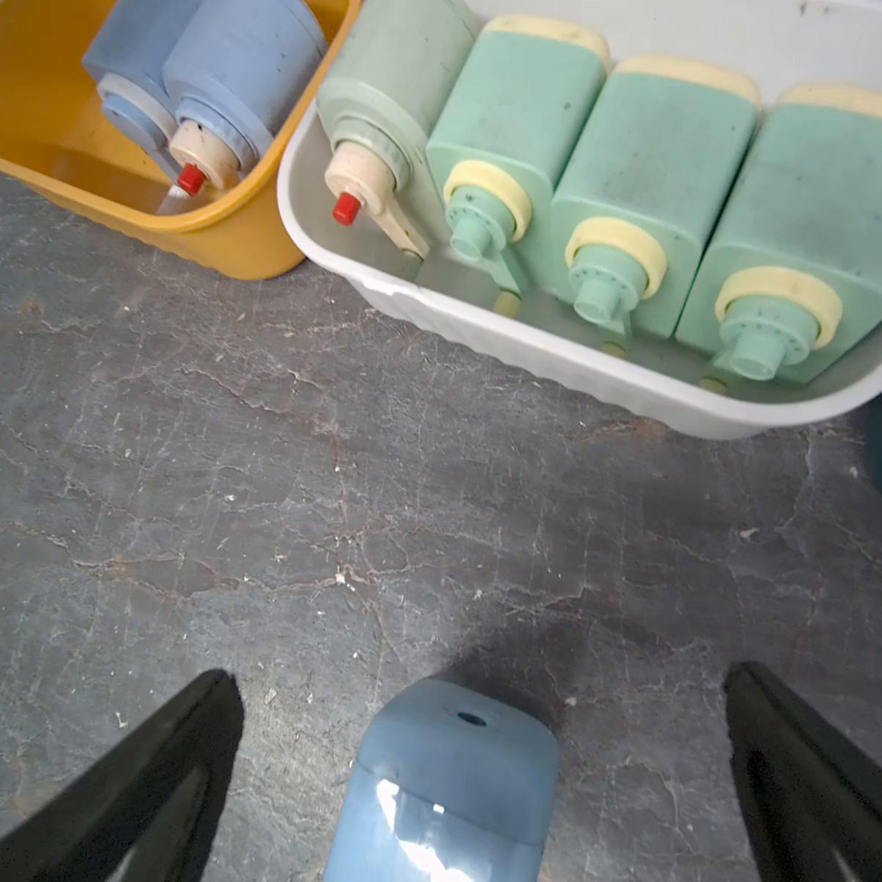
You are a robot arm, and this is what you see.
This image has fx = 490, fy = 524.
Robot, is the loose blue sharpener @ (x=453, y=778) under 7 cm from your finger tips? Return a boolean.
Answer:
True
